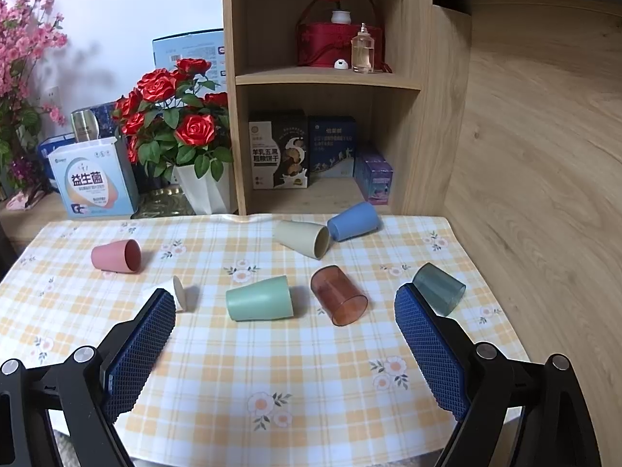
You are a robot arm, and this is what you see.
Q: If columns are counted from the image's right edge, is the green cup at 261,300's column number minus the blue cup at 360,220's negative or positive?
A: Positive.
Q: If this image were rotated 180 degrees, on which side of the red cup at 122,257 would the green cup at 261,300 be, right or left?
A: Left.
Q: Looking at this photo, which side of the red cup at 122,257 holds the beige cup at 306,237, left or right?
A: Right.
